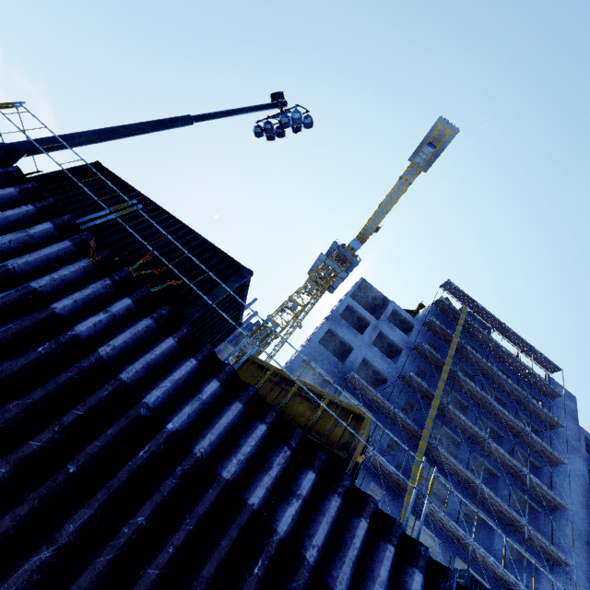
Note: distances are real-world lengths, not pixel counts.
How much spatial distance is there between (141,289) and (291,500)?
4061mm

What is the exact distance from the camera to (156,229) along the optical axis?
762cm

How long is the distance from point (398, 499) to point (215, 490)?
21863mm

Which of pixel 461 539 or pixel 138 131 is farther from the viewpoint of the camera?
pixel 461 539

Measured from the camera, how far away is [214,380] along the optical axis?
4.66 meters

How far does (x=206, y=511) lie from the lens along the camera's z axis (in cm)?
374

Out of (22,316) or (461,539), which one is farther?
(461,539)

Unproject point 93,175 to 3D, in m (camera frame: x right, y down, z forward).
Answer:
(-5.71, -3.39, 8.37)

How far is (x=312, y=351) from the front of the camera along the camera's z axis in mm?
24656

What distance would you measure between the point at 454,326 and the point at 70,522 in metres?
36.7

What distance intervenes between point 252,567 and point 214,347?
5466 millimetres

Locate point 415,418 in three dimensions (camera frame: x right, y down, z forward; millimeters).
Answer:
(10081, 10312, 24719)

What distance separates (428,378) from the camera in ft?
91.0

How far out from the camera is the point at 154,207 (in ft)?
26.7

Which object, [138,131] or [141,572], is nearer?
[141,572]

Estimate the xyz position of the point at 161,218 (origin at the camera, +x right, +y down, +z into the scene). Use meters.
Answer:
(-3.59, -2.07, 7.95)

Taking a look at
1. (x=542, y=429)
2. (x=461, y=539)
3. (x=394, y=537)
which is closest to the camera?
(x=394, y=537)

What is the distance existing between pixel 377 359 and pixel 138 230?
77.5 feet

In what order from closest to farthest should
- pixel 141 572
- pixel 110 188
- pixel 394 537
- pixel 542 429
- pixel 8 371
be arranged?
pixel 141 572, pixel 8 371, pixel 394 537, pixel 110 188, pixel 542 429

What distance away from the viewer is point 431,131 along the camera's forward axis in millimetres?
41375

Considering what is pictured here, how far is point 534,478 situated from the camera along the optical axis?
23.5m

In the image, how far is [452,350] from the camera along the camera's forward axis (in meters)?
27.5

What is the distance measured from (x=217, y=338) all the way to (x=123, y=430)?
455 cm
